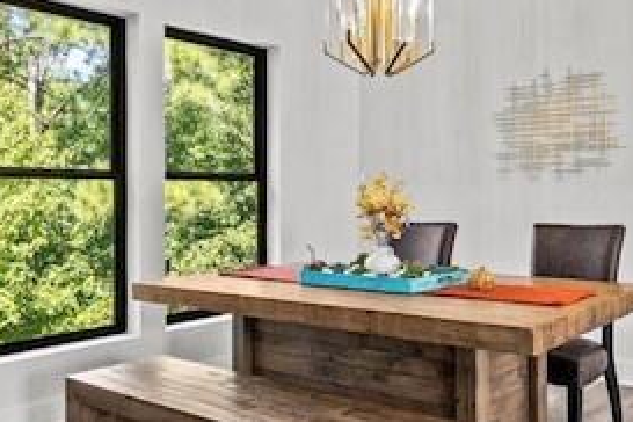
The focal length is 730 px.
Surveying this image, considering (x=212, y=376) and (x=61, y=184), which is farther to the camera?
(x=61, y=184)

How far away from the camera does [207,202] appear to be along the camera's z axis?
15.0 feet

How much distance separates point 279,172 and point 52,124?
1490 millimetres

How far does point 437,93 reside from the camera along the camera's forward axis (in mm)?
4924

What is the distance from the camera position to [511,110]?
453 cm

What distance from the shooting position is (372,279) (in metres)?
2.70

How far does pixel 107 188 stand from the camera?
405cm

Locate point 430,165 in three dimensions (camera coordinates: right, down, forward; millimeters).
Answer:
(802, -315, 4978)

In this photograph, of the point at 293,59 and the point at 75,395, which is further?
the point at 293,59

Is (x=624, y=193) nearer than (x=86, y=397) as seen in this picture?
No

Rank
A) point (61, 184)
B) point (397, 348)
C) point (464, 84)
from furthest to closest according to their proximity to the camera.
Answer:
1. point (464, 84)
2. point (61, 184)
3. point (397, 348)

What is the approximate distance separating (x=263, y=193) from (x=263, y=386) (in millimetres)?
2367

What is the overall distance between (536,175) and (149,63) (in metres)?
2.35

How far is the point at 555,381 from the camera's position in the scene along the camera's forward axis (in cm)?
287

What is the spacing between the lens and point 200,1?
436 cm

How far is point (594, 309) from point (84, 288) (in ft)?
8.86

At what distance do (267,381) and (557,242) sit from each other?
1.53m

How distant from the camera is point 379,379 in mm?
2750

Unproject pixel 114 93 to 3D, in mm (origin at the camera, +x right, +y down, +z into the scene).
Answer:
(-1051, -631, 4094)

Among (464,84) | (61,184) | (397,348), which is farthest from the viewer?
(464,84)

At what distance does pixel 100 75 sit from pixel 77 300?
1.18m

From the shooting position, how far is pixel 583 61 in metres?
4.18

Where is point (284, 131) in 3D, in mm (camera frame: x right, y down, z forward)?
(-190, -531, 4878)
